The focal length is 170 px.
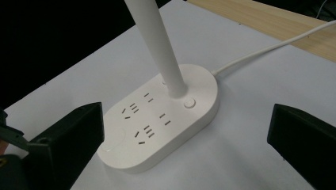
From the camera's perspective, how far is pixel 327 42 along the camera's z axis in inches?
9.80

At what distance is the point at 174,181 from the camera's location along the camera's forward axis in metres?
0.198

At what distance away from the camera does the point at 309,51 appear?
0.811 ft

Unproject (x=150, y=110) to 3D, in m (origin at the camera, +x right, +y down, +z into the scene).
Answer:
(-0.022, 0.020, 0.226)

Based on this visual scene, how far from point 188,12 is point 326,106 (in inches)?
11.87

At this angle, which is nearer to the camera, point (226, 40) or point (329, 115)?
point (329, 115)

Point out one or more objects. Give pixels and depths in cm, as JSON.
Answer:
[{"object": "round button", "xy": [189, 103], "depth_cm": 21.2}]

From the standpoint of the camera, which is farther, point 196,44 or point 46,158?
point 196,44

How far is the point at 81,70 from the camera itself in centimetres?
38.1

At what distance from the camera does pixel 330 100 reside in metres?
0.195

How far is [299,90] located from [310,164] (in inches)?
7.12

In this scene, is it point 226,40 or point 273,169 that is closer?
point 273,169

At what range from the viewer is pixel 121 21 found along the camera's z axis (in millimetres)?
468

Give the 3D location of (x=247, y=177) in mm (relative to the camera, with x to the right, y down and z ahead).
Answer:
(83, 85, 179)

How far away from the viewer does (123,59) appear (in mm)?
354

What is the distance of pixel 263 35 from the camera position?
0.280 m

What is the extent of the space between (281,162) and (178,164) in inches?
4.36

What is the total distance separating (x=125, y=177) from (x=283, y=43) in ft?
0.963
